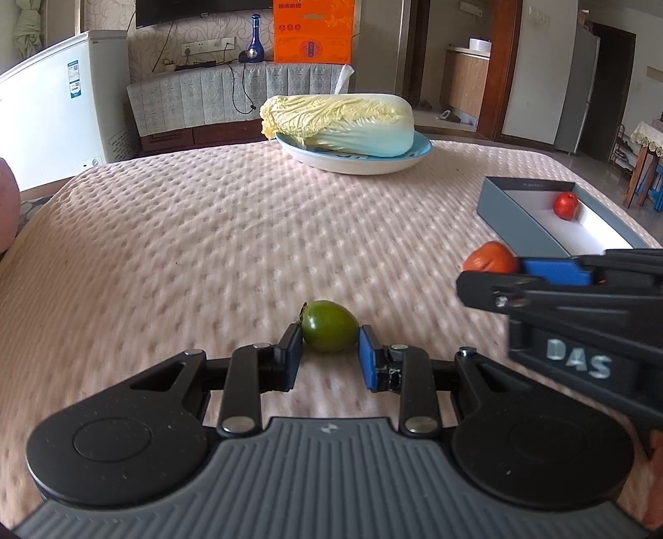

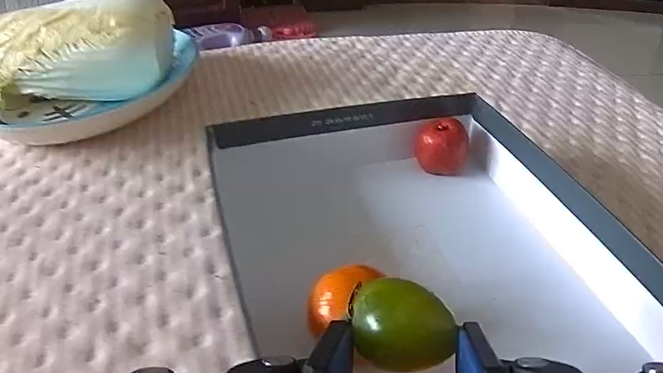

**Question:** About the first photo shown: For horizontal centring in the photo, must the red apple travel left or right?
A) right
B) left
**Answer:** B

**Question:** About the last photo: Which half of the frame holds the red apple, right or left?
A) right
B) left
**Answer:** A

